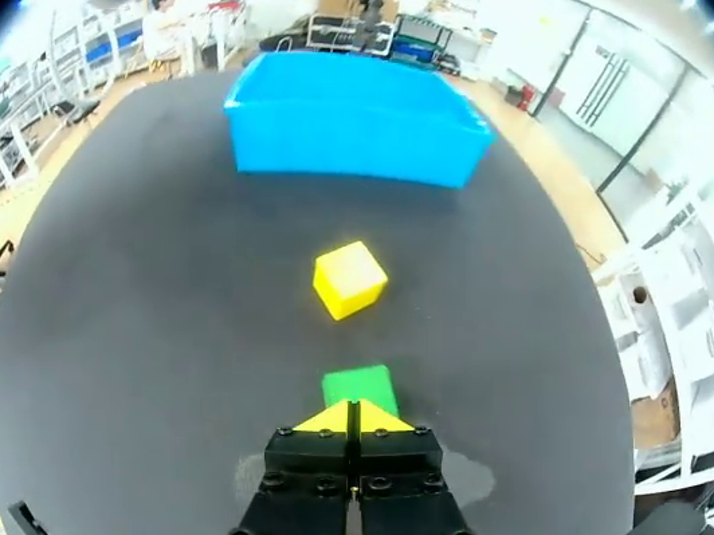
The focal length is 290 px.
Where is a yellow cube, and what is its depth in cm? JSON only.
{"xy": [350, 279], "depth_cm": 15.2}
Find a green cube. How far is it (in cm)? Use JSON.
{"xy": [369, 382], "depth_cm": 13.9}
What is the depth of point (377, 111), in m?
0.18
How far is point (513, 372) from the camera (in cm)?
17.4
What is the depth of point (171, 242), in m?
0.17
